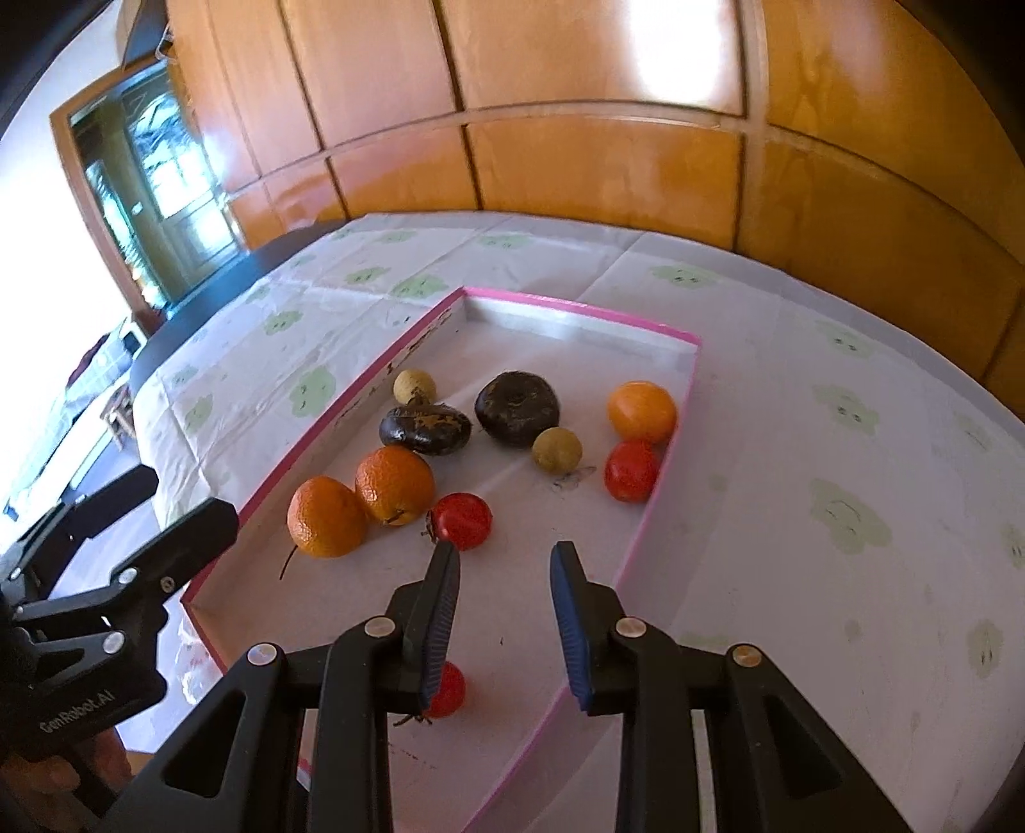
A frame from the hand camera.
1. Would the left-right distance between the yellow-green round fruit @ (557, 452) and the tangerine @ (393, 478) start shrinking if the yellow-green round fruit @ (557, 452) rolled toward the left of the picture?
Yes
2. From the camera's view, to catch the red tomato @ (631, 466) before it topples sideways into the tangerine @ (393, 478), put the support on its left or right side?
Left
